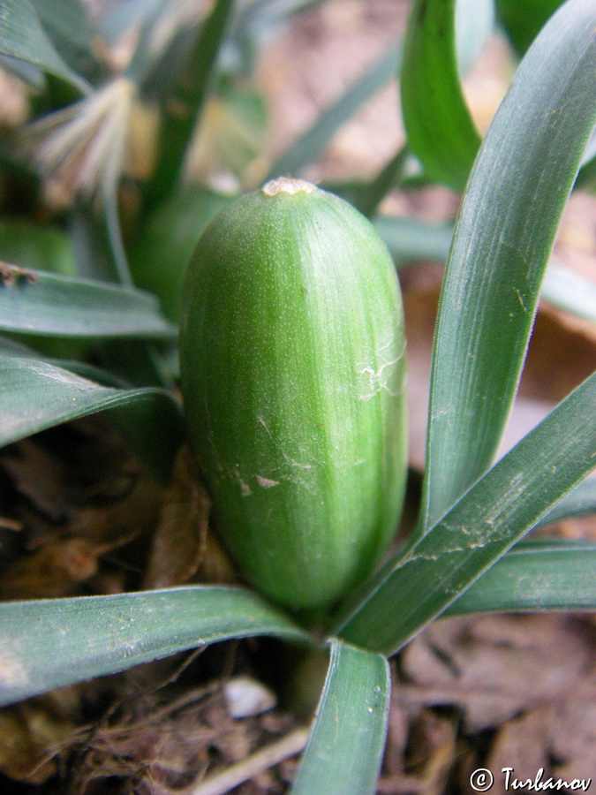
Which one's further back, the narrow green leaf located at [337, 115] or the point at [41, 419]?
The narrow green leaf located at [337, 115] is the farther one.
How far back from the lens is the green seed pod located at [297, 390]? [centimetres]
5.2 centimeters.
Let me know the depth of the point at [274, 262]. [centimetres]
Somewhere near 5.0 centimeters.
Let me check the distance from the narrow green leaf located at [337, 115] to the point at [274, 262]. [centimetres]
~3.8 centimeters
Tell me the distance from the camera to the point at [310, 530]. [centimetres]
Roughly 5.6 centimeters from the viewpoint.
